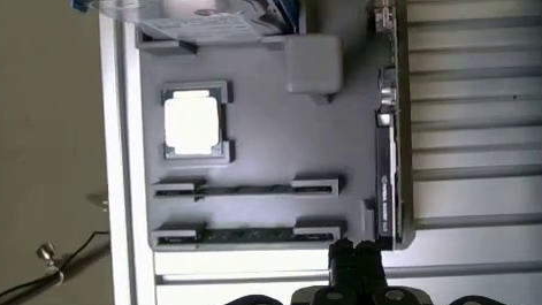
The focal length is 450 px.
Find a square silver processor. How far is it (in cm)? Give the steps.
Location: (193, 105)
Opposite edges: (195, 83), (198, 164)
Span in the image = √((198 - 195)² + (164 - 83)²) = 81 px
True span ≈ 6.3 cm
Distance = focal length · true span / span in the image = 450 · 6.3 / 81 = 35.0 cm
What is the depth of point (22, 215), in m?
1.285
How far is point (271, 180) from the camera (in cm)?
36.1
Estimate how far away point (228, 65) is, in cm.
36.3
